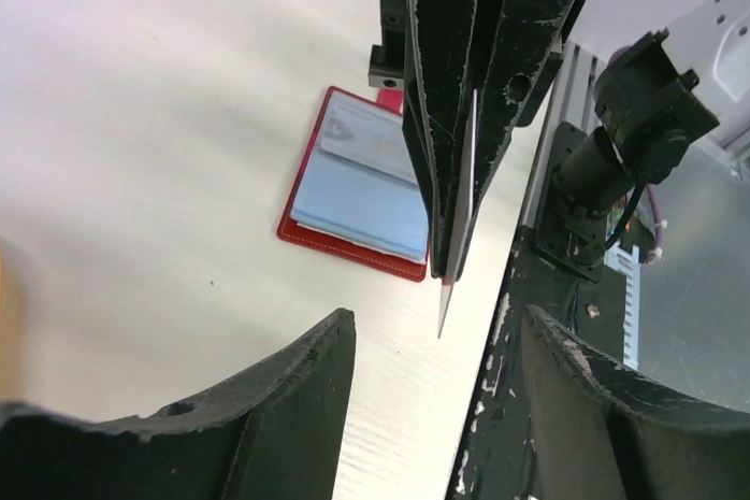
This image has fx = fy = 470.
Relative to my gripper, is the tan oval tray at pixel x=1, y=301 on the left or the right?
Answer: left
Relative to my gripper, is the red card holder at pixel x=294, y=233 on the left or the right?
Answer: left
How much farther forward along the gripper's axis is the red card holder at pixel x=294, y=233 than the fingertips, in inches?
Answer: 5 in
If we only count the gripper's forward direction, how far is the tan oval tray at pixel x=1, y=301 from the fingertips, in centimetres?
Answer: 3 cm
